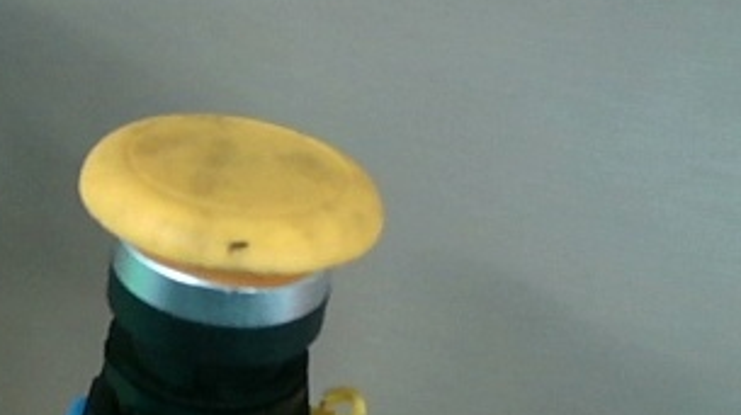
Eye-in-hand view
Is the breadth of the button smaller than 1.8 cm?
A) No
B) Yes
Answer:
A) No
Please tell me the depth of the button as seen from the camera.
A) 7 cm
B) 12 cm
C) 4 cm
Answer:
B) 12 cm
